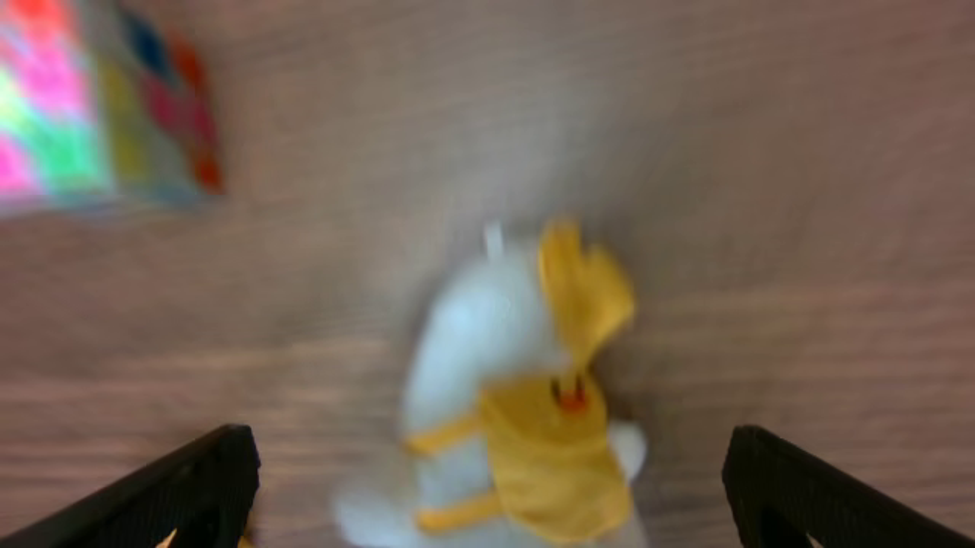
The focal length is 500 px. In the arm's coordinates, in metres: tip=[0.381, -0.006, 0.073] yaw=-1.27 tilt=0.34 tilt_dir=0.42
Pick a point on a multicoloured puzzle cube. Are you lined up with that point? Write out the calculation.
Multicoloured puzzle cube: at (107, 121)
Where the gripper would land: (487, 405)
Error right in the image ≈ -0.105 m
Error up in the image ≈ 0.072 m
Image right, in the arm's axes = (cos(yaw), sin(yaw)) = (cos(-1.27), sin(-1.27)) = (0.296, -0.955)
Image up, in the arm's axes = (-sin(yaw), cos(yaw)) = (0.955, 0.296)
Move = error right * image right + error up * image up = -0.105 * (0.296, -0.955) + 0.072 * (0.955, 0.296) = (0.038, 0.122) m
New position = tip + move = (0.381, -0.006) + (0.038, 0.122) = (0.419, 0.116) m
Length of the move = sqrt(0.038^2 + 0.122^2) = 0.128 m
Lined up (within 0.02 m)? 0.128 >= 0.02, so no
